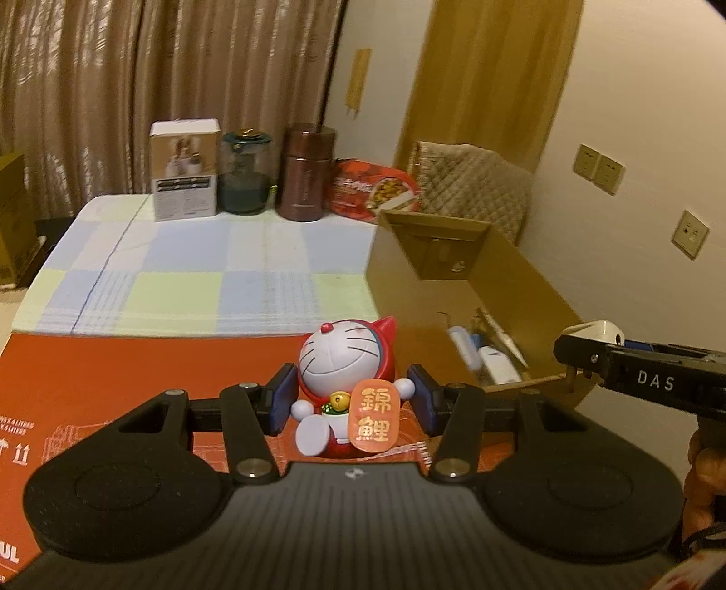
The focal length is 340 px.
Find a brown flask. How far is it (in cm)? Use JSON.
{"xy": [306, 166], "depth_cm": 63.1}
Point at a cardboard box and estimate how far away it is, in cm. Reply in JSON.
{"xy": [185, 148], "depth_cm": 53.2}
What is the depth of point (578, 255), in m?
0.83
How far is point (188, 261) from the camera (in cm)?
51.9
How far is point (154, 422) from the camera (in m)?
0.08
